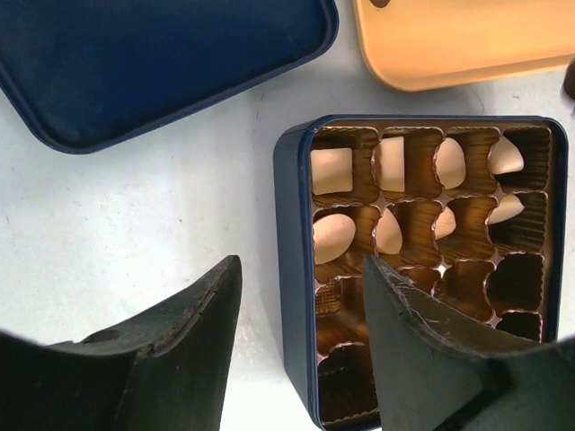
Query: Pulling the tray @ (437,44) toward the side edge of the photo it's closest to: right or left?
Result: right
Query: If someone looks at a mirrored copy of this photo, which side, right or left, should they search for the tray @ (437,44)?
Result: left
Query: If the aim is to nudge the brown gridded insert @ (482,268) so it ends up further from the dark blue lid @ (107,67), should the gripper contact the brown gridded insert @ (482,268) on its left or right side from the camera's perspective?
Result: left
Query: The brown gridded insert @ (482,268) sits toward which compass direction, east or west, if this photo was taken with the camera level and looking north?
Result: east
